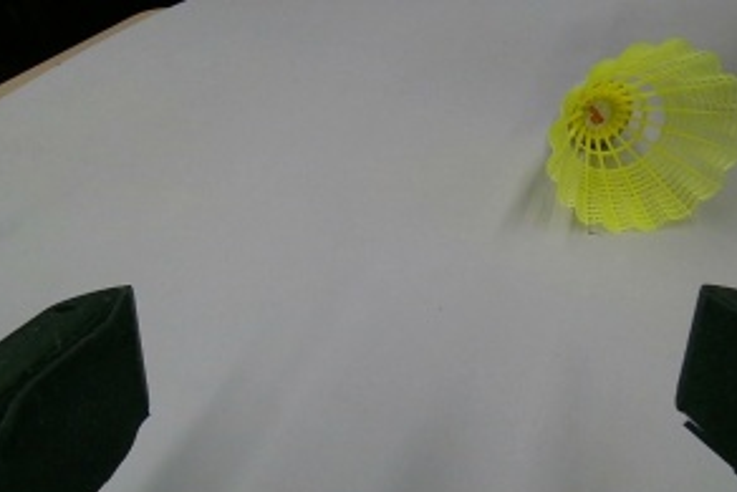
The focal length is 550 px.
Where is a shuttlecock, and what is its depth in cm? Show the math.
Location: (647, 137)
Opposite edges: (586, 76), (708, 198)
Size in the image = √((708 - 586)² + (198 - 76)²) = 173 px
Real size ≈ 6.2 cm
Depth = focal length × real size / size in the image = 550 × 6.2 / 173 = 19.7 cm
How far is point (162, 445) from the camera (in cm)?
16.0
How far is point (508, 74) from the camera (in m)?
0.311
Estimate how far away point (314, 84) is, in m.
0.328
